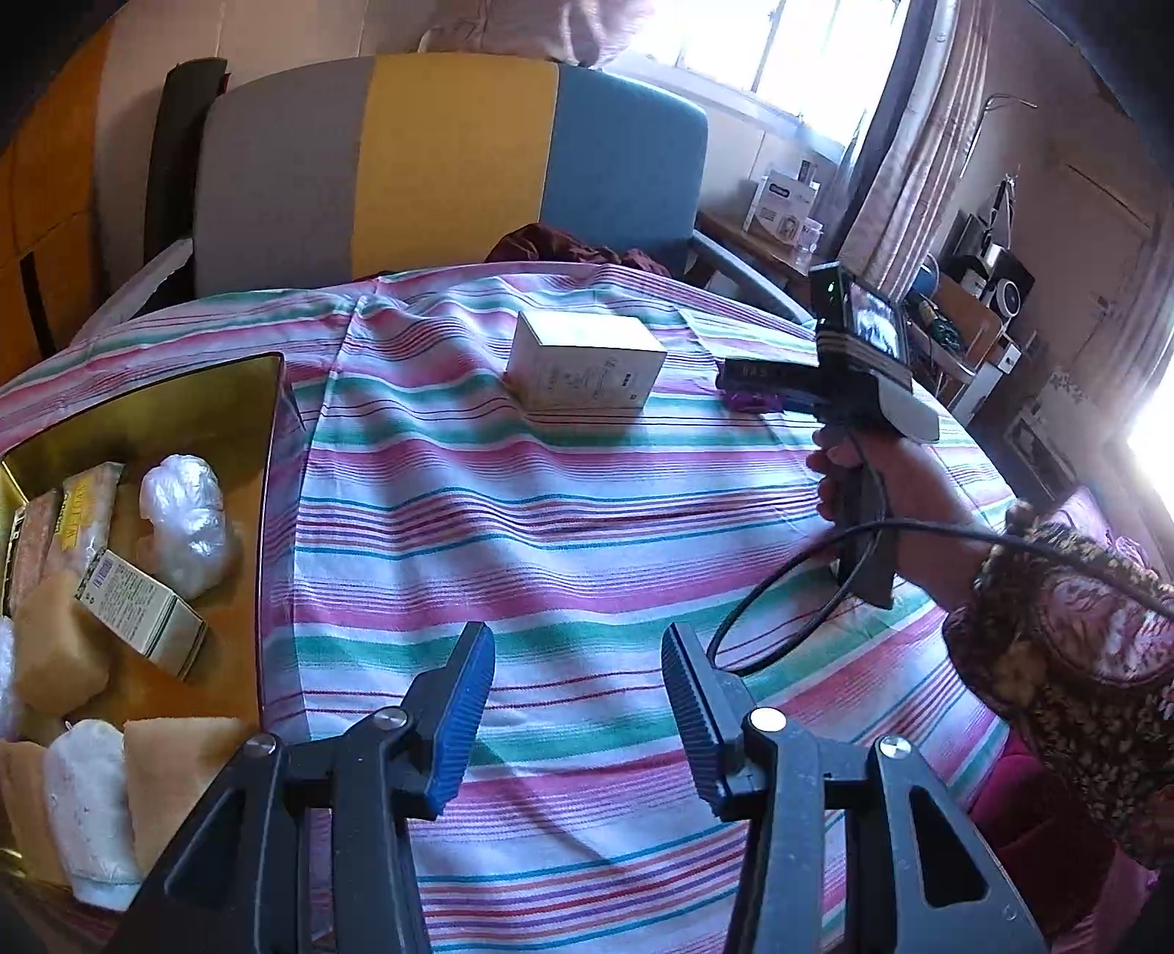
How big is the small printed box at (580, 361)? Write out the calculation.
True span ~ 10.6 cm
Endpoints: (508, 358), (661, 365)
Apparent span = sqrt((661 - 508)**2 + (365 - 358)**2) = 153 px
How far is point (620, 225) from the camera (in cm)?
84.3
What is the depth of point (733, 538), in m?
0.26
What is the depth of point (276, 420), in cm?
17.1
